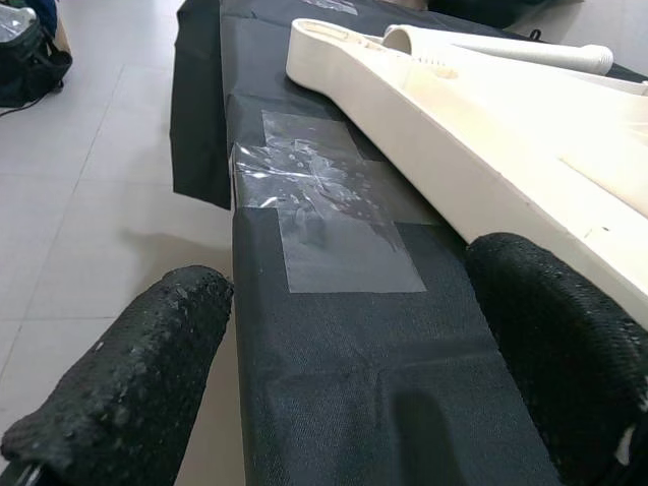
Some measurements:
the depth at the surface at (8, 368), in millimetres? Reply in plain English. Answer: In camera coordinates, the surface at (8, 368) has a depth of 754 millimetres.
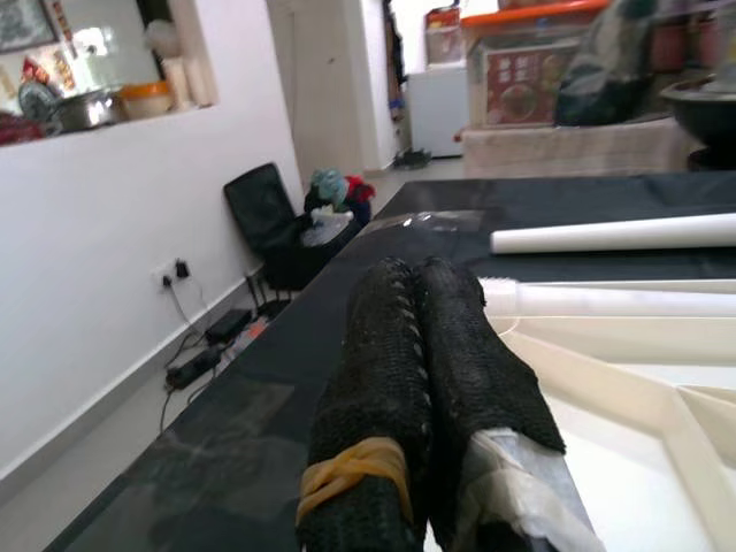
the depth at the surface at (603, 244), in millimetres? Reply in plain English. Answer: In camera coordinates, the surface at (603, 244) has a depth of 452 millimetres.
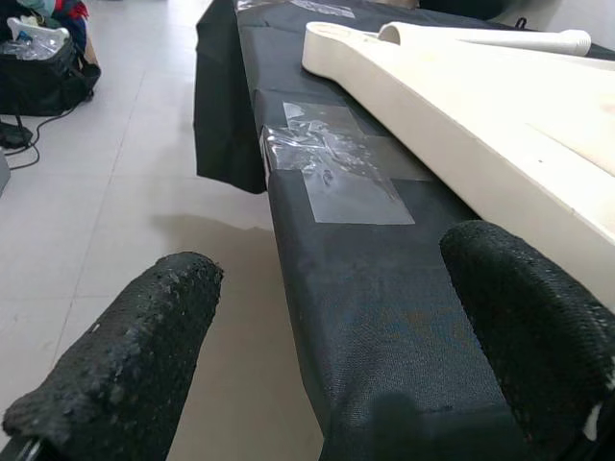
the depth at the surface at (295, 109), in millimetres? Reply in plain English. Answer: In camera coordinates, the surface at (295, 109) has a depth of 312 millimetres.
